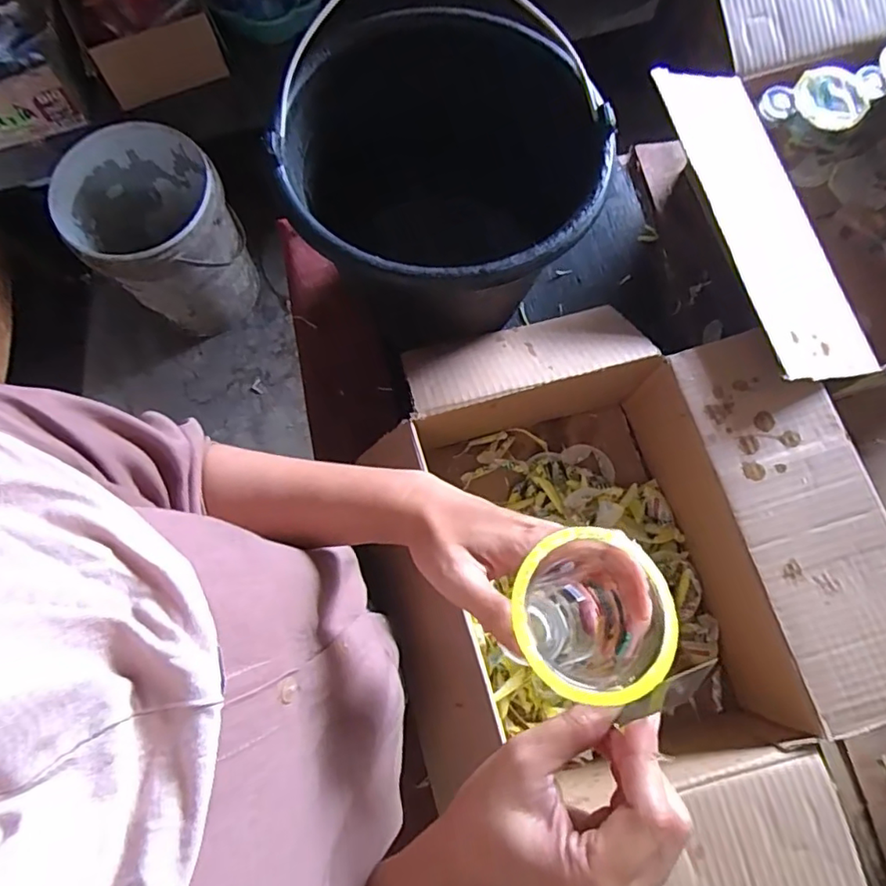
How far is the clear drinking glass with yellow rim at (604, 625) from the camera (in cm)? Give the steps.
Edge pixels: (619, 530), (619, 722)
Real size ≈ 10.0 cm
Apparent size = 722 - 530 = 192 px
Focal length ≈ 570 px
Depth = focal length · real size / apparent size = 570 · 10.0 / 192 = 29.7 cm
